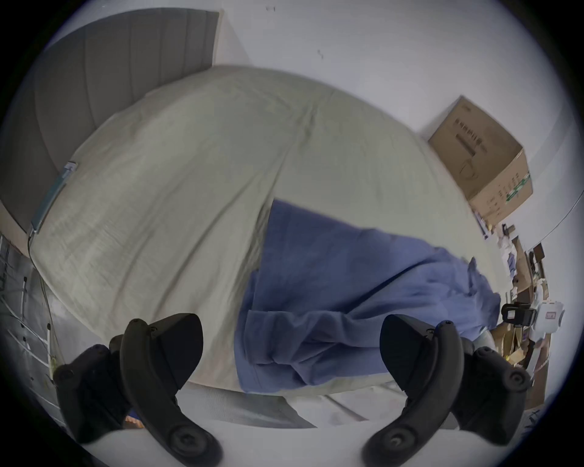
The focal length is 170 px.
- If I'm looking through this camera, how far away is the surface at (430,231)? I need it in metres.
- The z-distance from the camera to the surface at (430,231) is 0.29 m.
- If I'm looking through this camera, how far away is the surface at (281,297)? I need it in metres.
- The z-distance from the camera to the surface at (281,297) is 0.15 m.
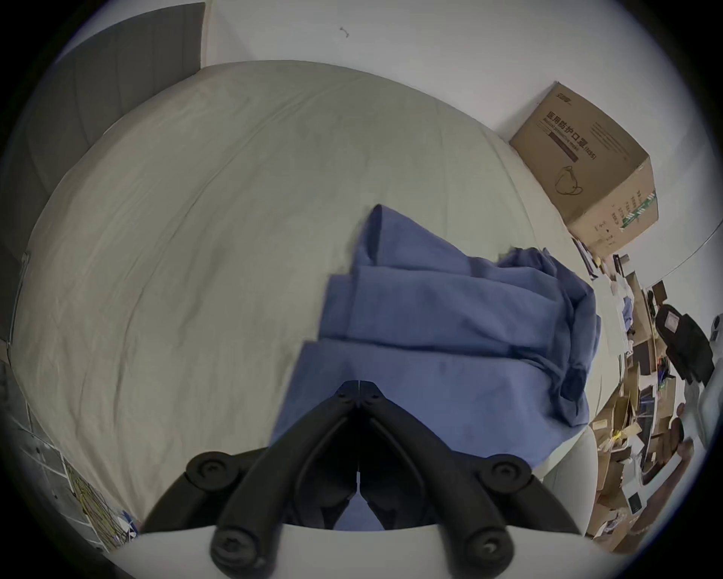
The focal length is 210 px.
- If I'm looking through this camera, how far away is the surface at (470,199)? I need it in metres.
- The z-distance from the camera to the surface at (470,199) is 0.28 m.
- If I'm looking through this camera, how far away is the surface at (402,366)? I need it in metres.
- The z-distance from the camera to the surface at (402,366) is 0.14 m.
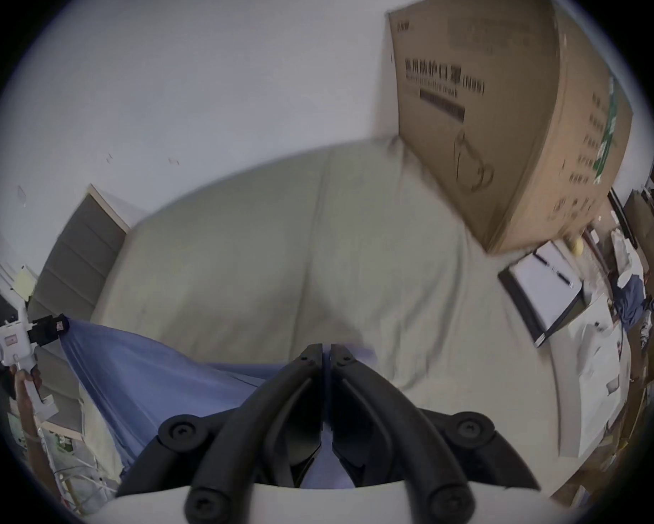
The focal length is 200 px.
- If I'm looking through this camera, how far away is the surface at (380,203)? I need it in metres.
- The z-distance from the camera to the surface at (380,203) is 0.46 m.
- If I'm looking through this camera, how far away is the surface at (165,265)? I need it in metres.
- The z-distance from the camera to the surface at (165,265) is 0.50 m.
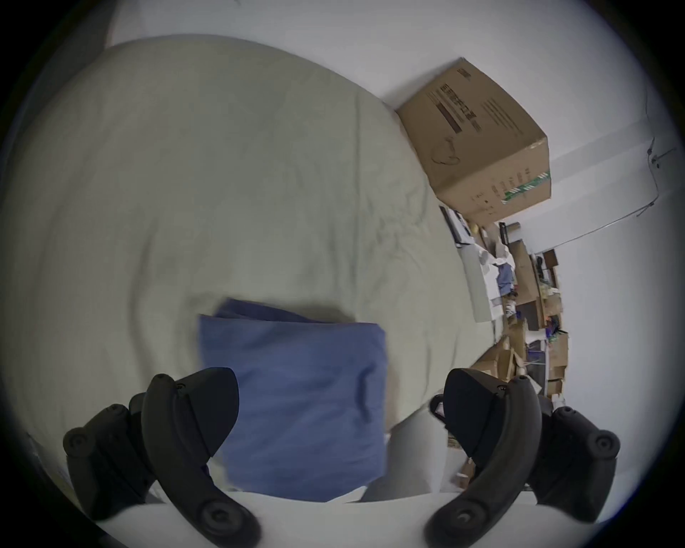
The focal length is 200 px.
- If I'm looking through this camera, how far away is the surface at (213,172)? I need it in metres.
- The z-distance from the camera to the surface at (213,172) is 0.22 m.
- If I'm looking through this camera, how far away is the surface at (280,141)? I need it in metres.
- The z-distance from the camera to the surface at (280,141) is 0.30 m.
